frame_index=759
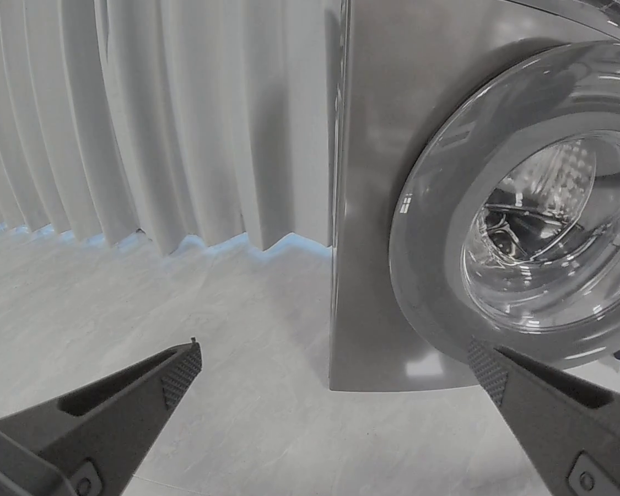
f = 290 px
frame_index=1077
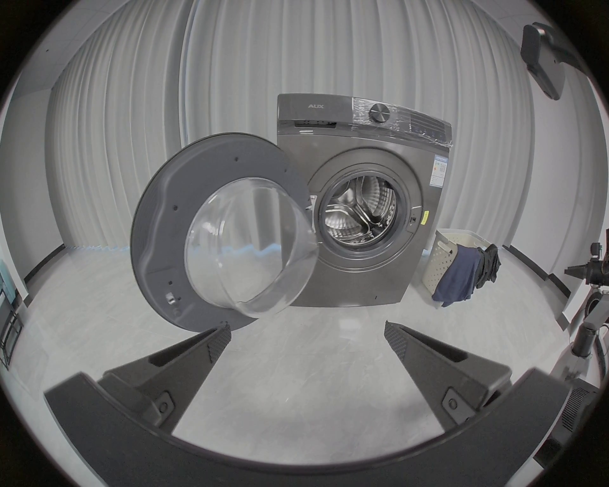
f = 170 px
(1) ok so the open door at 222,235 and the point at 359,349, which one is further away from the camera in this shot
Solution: The point at 359,349.
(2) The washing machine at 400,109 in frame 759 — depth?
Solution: 252 mm.
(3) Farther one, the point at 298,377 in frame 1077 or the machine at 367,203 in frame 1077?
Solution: The machine at 367,203 in frame 1077.
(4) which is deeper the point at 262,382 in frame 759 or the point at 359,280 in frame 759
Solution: The point at 262,382 in frame 759.
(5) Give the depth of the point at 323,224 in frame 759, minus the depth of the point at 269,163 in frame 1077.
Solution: 635 mm.
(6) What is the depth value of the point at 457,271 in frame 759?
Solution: 353 mm.
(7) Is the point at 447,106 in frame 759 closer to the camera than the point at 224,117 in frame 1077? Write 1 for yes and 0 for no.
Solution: 1
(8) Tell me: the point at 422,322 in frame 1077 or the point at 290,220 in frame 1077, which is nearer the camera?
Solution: The point at 290,220 in frame 1077.
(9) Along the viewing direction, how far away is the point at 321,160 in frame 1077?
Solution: 459 mm.
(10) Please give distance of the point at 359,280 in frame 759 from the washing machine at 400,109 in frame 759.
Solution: 230 mm.
